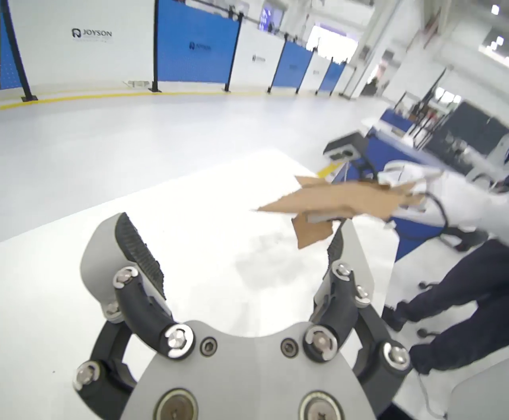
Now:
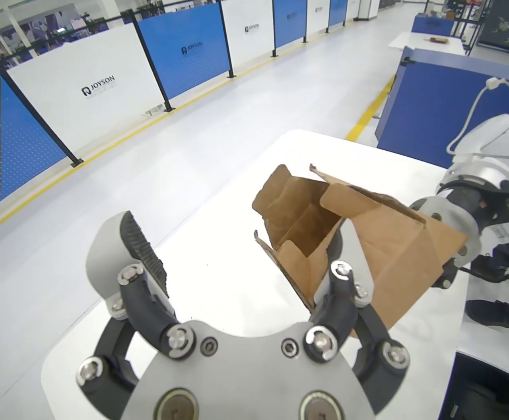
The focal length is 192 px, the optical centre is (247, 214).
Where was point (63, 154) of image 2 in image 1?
[18, 84]
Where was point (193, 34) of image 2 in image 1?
[205, 36]
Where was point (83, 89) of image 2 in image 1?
[74, 29]
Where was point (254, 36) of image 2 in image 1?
[258, 67]
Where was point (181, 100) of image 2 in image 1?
[170, 87]
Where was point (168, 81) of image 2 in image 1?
[164, 65]
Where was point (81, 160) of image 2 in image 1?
[35, 98]
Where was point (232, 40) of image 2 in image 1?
[237, 60]
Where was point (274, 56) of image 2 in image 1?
[268, 92]
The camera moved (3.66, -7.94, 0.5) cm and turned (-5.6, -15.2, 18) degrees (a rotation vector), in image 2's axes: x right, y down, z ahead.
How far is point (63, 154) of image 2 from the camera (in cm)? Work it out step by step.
Same point in image 1: (18, 84)
Lens distortion: too large to triangulate
Depth ≈ 197.2 cm
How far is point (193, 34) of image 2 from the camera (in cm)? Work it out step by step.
Same point in image 1: (205, 36)
Lens distortion: too large to triangulate
Depth ≈ 244.7 cm
